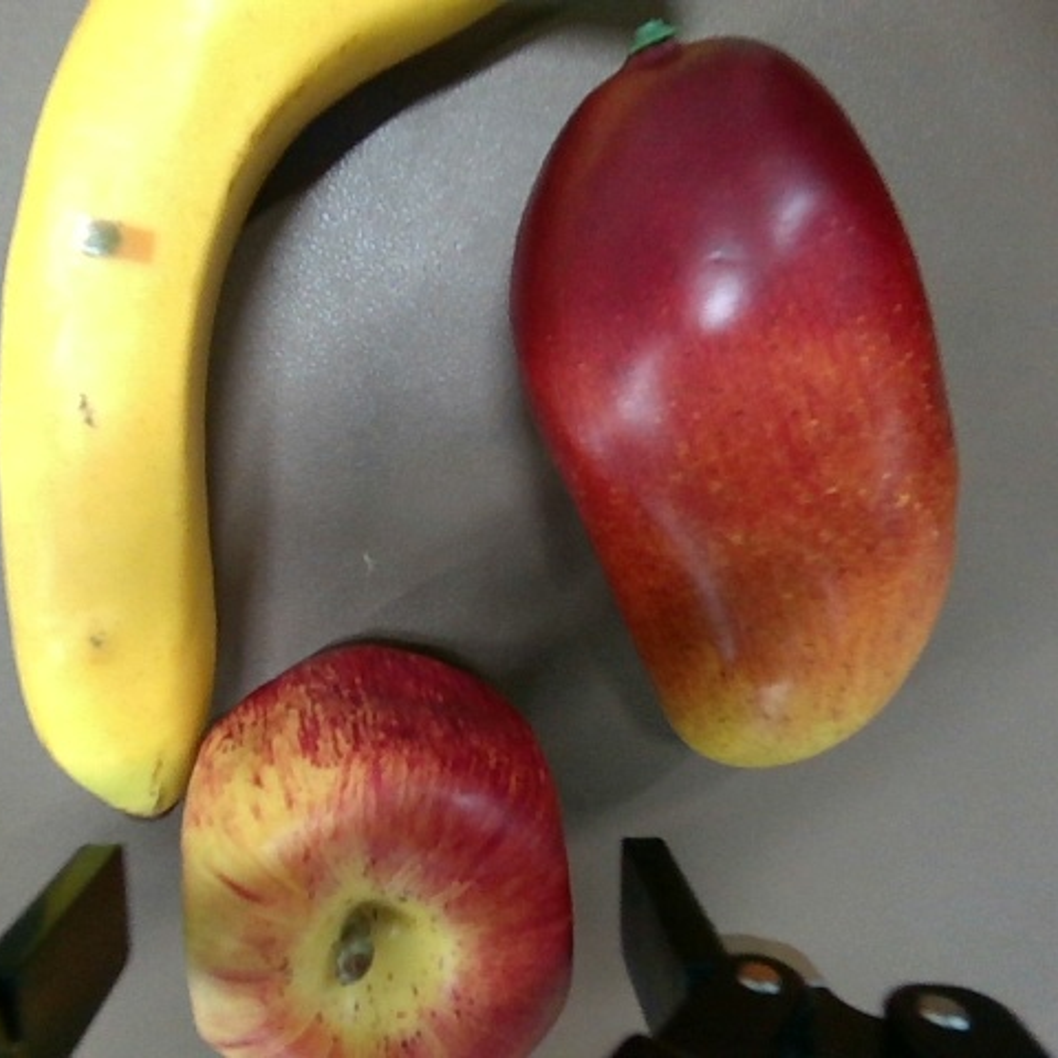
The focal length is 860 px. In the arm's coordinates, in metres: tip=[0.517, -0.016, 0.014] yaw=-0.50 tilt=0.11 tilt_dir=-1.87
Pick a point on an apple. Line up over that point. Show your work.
Apple: at (380, 858)
Spot straight below the gripper: (378, 861)
Error right in the picture ≈ 0.003 m
Error up in the picture ≈ 0.020 m
Picture right, in the arm's axes = (cos(yaw), sin(yaw)) = (cos(-0.50), sin(-0.50)) = (0.878, -0.479)
Picture up, in the arm's axes = (-sin(yaw), cos(yaw)) = (0.479, 0.878)
Move = error right · picture right + error up · picture up = 0.003 · (0.878, -0.479) + 0.020 · (0.479, 0.878) = (0.012, 0.016) m
Target = tip + move = (0.517, -0.016) + (0.012, 0.016) = (0.529, 0.000) m
Distance to move = √(0.012² + 0.016²) = 0.02000 m
Lined up to begin with (within 0.02 m)? 0.02000 ≥ 0.02, so no
